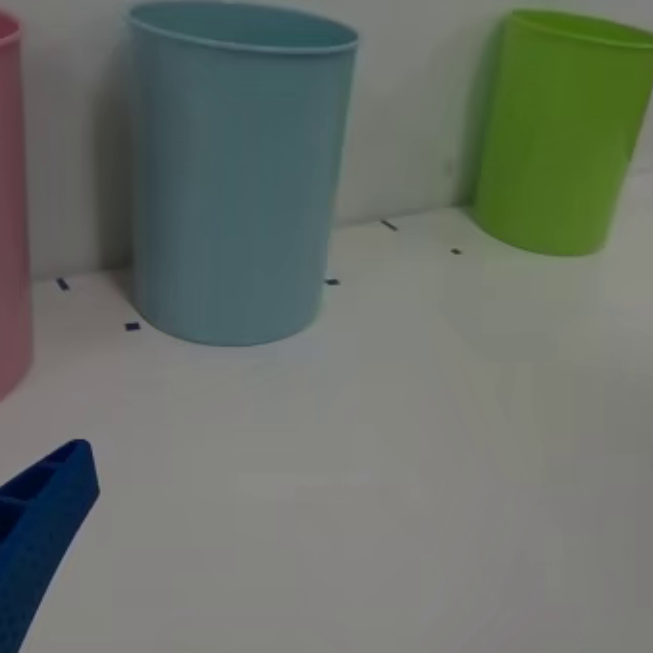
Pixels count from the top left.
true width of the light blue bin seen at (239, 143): 14.2 centimeters
